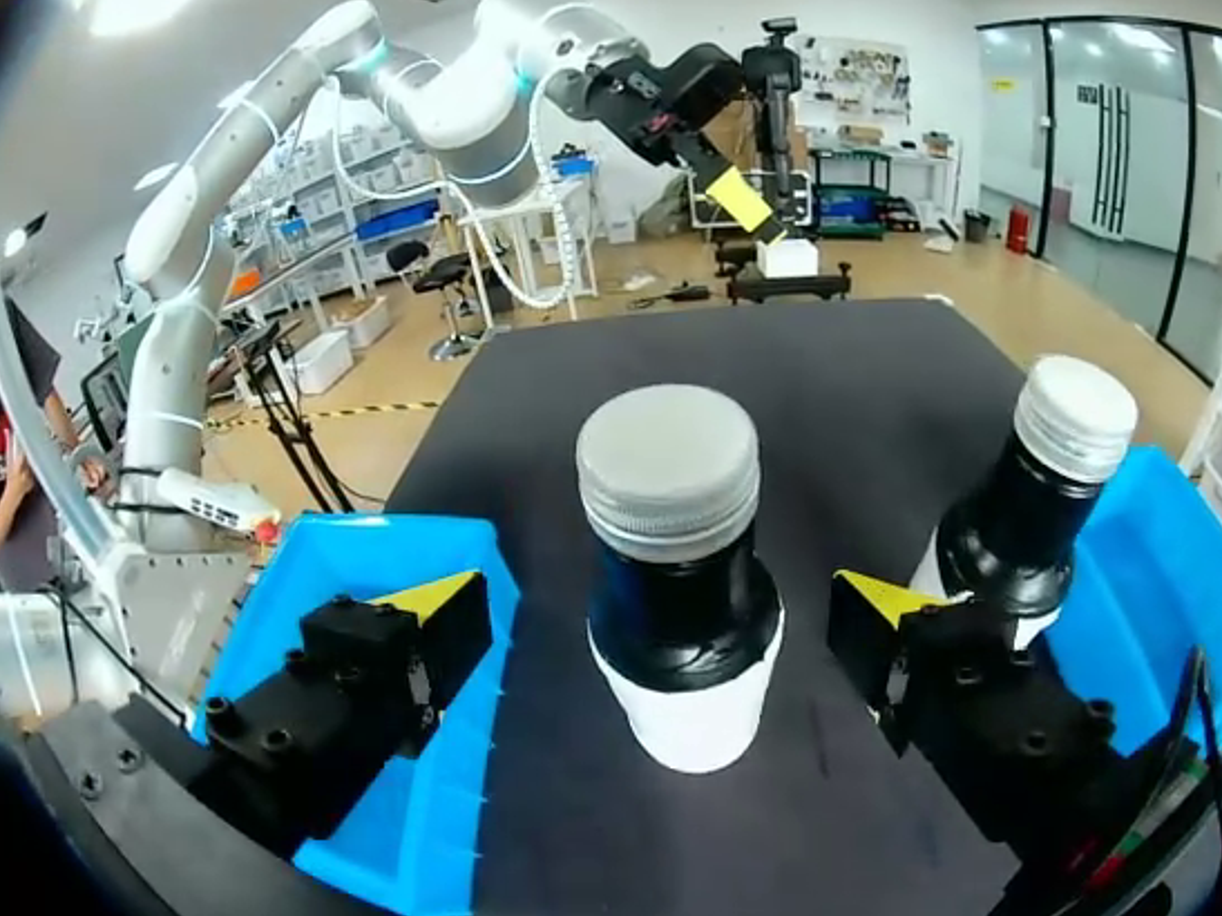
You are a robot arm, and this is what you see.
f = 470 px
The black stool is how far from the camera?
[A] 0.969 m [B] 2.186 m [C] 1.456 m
[B] 2.186 m
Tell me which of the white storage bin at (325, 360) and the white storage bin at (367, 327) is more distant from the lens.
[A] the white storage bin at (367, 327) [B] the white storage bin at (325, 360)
[A] the white storage bin at (367, 327)
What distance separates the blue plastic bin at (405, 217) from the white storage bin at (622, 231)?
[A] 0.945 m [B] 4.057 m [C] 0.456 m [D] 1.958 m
[D] 1.958 m
